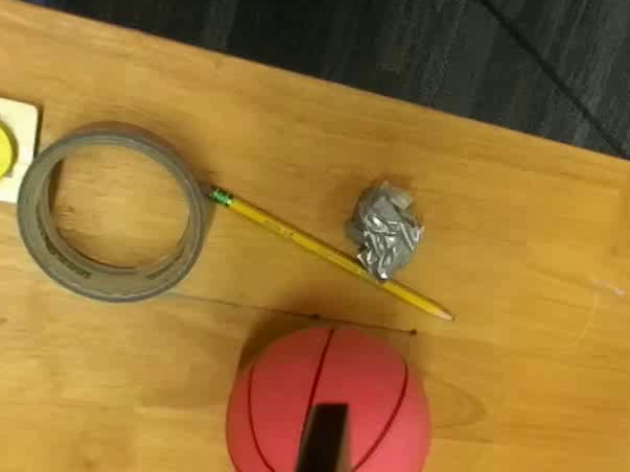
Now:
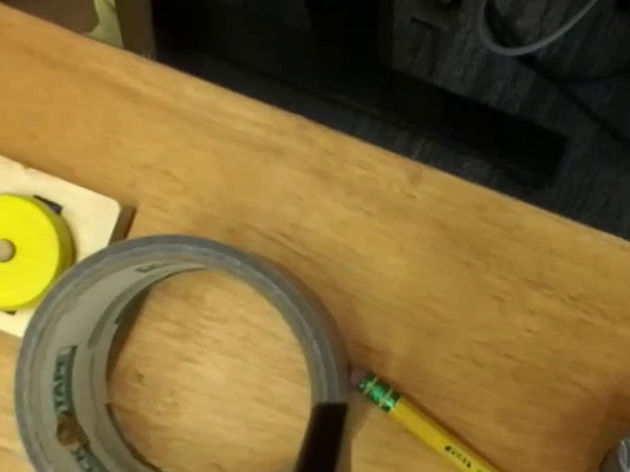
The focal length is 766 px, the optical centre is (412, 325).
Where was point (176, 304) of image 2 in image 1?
[83, 161]
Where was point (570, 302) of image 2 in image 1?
[322, 128]
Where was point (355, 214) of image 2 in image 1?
[184, 91]
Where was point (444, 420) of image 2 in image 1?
[261, 206]
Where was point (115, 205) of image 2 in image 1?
[33, 108]
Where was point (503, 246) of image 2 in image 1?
[277, 100]
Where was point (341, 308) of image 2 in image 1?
[187, 150]
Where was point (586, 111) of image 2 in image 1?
out of view
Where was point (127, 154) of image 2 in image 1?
[27, 69]
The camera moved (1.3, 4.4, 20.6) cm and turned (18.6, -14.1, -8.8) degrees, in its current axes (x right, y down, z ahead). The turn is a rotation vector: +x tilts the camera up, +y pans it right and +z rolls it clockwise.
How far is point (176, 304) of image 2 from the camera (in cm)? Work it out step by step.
In image 1: (83, 161)
Lens distortion: small
Corrected for the turn = (83, 161) rotated by (-18.6, 14.1, 8.8) degrees = (302, 385)
Disparity in x = 302 - 176 = 126 px
Pixels from centre = 302 - 412 = -110 px
Depth = (focal length * move right - pixels from centre * move ahead) / disparity = (766 * 1.3 - (-110) * 20.6) / 126 = (995.8 - (-2266)) / 126 = 3261.8 / 126 = 25.9 cm
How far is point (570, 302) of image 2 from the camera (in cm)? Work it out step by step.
In image 1: (322, 128)
Lens distortion: small
Corrected for the turn = (322, 128) rotated by (-18.6, 14.1, 8.8) degrees = (524, 384)
Disparity in y = 384 - 302 = 82 px
Pixels from centre = 384 - 325 = 59 px
Depth = (focal length * move down - pixels from centre * move ahead) / disparity = (766 * 4.4 - 59 * 20.6) / 82 = (3370.4 - 1215.4) / 82 = 2155 / 82 = 26.3 cm
